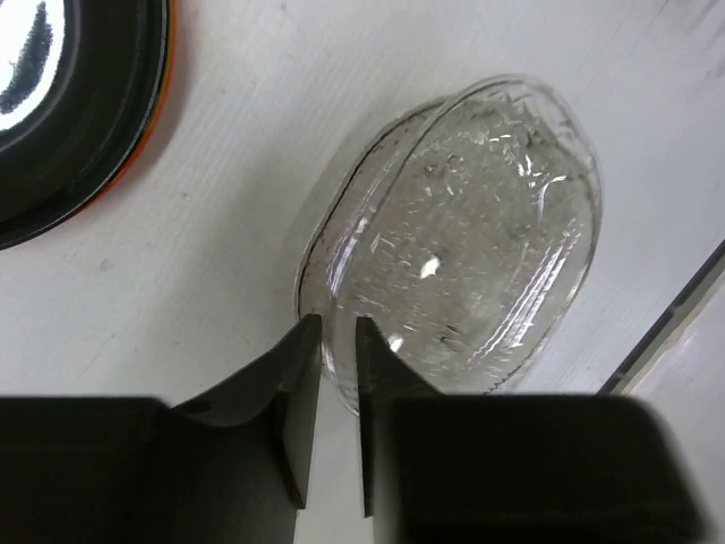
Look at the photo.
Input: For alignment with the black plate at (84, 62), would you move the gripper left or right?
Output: left
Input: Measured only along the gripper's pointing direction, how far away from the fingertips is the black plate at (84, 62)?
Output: 4.5 centimetres
